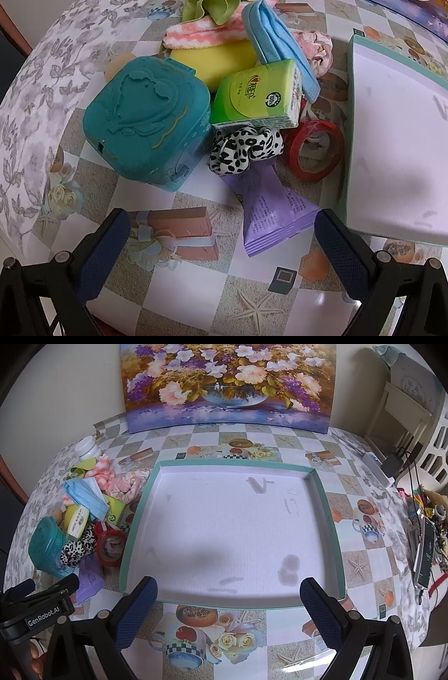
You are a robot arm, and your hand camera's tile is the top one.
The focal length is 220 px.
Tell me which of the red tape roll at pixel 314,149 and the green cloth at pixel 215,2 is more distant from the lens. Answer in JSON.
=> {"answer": "red tape roll"}
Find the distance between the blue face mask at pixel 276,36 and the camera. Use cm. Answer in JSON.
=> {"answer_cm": 13.7}
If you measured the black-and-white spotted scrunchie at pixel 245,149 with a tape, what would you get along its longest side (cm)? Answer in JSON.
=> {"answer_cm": 5.2}
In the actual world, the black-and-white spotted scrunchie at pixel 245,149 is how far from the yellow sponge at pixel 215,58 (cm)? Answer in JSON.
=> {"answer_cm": 12.5}
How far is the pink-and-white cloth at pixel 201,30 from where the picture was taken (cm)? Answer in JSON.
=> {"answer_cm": 20.4}
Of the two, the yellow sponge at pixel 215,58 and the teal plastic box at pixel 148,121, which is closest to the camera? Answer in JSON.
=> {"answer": "teal plastic box"}
